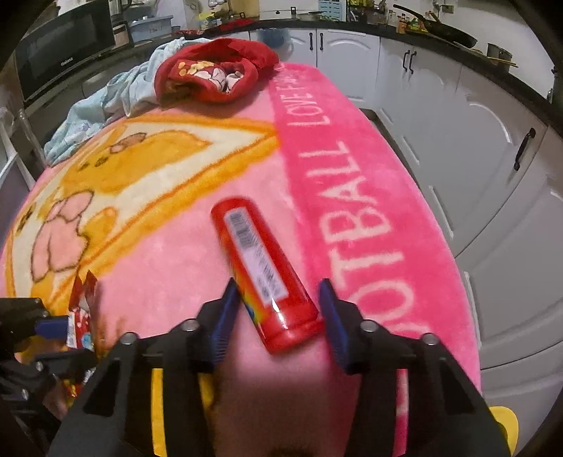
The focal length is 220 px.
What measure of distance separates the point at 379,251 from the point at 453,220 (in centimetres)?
70.3

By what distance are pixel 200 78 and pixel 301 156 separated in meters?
0.189

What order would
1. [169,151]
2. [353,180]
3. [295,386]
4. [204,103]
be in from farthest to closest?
[204,103] > [169,151] > [353,180] > [295,386]

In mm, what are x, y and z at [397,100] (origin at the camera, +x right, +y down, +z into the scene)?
(651, -724, 900)

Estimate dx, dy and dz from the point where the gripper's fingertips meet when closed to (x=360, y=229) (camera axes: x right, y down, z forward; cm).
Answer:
(5.6, -3.8, 1.6)

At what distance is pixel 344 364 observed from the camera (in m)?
0.066

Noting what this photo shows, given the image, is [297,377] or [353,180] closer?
[297,377]

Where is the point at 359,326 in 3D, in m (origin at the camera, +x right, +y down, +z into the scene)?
(0.033, 0.039, 0.078)

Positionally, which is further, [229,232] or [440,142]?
[440,142]

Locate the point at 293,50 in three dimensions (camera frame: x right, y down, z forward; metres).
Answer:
(0.086, -1.125, 0.991)

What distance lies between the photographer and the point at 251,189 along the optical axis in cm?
17.2

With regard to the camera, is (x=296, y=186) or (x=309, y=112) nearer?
(x=296, y=186)

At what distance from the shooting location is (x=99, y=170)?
22.6 centimetres

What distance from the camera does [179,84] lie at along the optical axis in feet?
0.997

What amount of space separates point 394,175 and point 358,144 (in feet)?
0.182

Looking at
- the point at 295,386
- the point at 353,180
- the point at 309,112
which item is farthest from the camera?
the point at 309,112

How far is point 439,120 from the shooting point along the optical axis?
0.578 metres

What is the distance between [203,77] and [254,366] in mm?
319

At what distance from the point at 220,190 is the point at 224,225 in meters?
0.062

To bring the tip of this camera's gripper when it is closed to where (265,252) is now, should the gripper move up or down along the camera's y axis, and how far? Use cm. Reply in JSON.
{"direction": "up", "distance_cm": 2.5}

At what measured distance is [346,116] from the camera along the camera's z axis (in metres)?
0.251

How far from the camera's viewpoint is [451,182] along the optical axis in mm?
573

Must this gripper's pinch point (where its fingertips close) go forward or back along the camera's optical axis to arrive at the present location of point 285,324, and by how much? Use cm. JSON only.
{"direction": "back", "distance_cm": 3.7}

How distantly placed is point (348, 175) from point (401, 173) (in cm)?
5.9

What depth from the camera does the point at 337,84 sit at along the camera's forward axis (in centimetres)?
117.2

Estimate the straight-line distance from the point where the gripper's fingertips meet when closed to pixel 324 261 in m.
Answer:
0.032

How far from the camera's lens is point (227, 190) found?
0.174m
